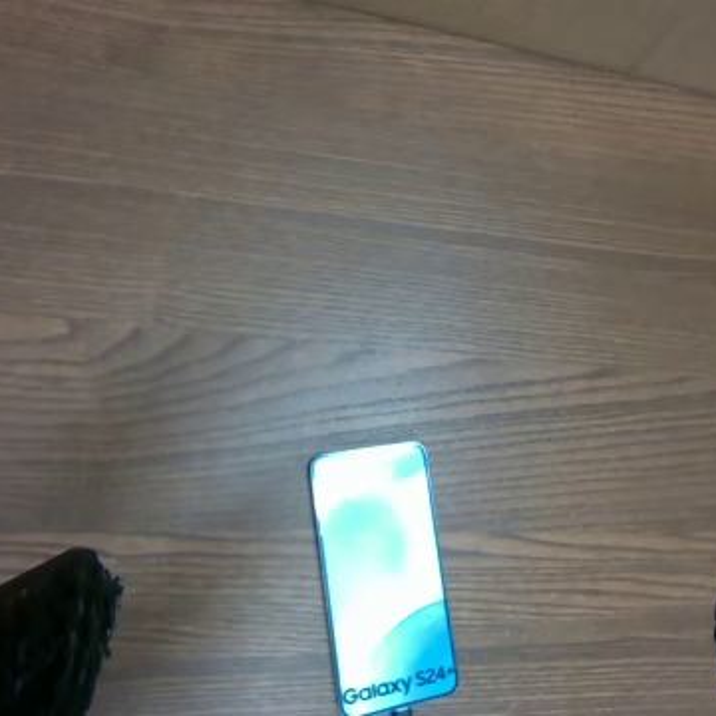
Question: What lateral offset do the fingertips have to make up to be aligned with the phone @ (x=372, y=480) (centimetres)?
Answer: 3.3 centimetres left, approximately.

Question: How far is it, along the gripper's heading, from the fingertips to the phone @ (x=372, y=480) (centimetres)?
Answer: 26.5 centimetres.

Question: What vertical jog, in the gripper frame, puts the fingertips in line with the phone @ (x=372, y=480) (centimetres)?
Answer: It's 17.8 centimetres down.

